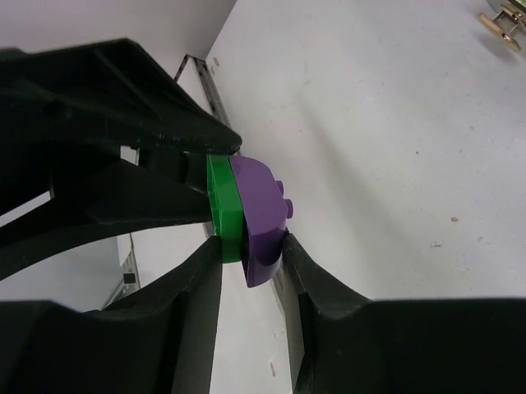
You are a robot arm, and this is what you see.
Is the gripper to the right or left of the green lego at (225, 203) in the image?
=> right
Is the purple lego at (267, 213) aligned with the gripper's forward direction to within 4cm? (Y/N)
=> Y
